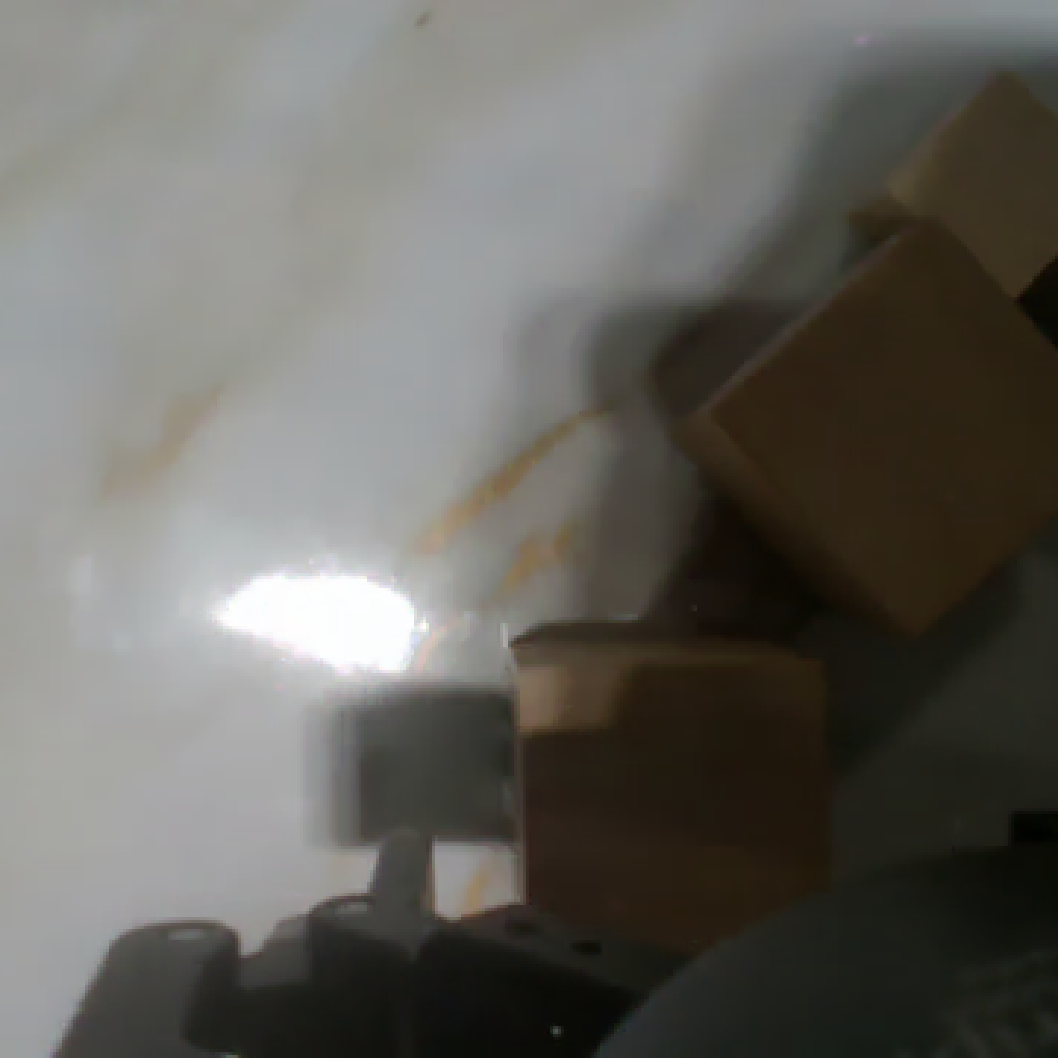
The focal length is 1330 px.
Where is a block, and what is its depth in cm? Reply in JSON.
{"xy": [909, 430], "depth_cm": 21.5}
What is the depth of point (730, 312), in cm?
26.3
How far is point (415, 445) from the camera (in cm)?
26.2
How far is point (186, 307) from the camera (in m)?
0.261
